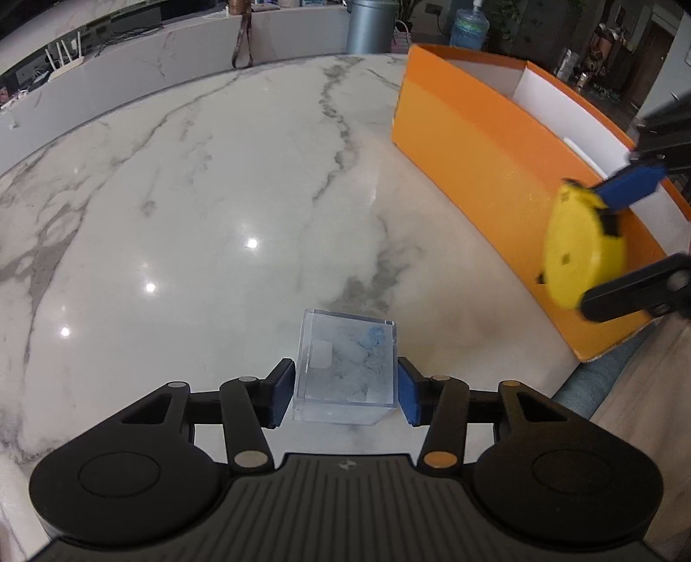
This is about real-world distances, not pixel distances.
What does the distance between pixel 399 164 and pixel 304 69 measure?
27.7 cm

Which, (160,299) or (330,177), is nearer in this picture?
(160,299)

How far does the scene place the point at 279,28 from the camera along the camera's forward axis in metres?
1.17

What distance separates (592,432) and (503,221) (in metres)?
0.20

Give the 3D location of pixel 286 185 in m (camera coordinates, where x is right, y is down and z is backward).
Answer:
(-0.055, -0.098, -0.269)

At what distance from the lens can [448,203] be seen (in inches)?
11.15

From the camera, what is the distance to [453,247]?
0.26 metres

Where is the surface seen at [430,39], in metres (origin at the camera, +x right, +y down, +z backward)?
(0.563, -1.787, -1.670)

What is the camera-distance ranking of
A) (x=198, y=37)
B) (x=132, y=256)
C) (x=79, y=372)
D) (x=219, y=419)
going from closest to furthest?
(x=219, y=419) < (x=79, y=372) < (x=132, y=256) < (x=198, y=37)

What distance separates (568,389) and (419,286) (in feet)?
0.47

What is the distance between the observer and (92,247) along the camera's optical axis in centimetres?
21.4

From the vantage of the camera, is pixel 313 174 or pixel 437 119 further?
pixel 313 174

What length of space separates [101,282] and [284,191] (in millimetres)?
172

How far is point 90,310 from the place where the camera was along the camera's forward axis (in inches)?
7.37

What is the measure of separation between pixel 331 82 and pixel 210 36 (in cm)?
127.1

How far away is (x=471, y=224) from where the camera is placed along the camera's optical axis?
273 millimetres

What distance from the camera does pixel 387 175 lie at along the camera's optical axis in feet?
0.96

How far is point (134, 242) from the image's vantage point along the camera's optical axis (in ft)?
0.73

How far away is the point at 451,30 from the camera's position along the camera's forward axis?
163.8 centimetres

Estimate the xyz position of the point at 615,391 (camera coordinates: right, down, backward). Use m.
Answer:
(0.227, 0.080, -0.199)

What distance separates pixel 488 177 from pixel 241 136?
24.8 centimetres

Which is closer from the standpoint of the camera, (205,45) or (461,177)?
(461,177)

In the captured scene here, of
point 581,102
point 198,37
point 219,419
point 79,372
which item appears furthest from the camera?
point 198,37
